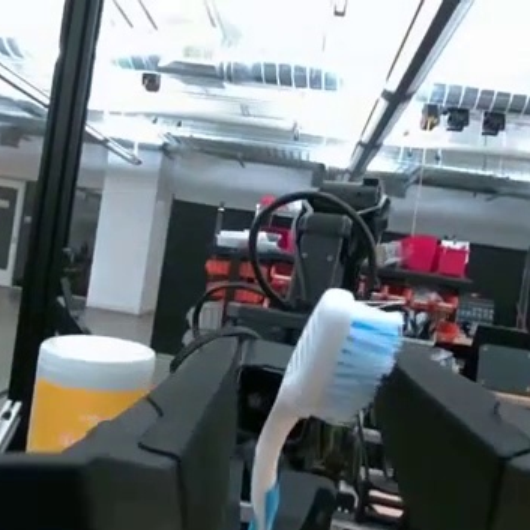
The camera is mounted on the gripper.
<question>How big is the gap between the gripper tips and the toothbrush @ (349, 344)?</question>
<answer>0.018 m.</answer>
